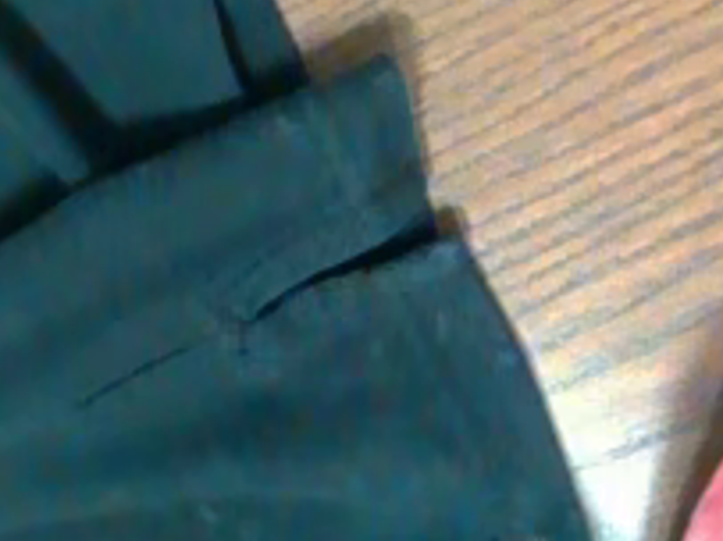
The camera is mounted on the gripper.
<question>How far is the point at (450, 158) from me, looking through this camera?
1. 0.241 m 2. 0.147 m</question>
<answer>1.</answer>
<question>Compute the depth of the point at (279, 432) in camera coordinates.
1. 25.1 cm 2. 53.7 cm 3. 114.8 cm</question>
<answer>1.</answer>
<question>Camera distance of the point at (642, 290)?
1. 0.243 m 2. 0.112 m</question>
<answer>1.</answer>
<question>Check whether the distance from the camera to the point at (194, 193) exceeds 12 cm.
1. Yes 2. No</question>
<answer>1.</answer>
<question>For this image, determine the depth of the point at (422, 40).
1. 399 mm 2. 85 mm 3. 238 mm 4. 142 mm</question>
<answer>3.</answer>
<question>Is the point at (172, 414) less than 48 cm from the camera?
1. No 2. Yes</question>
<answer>2.</answer>
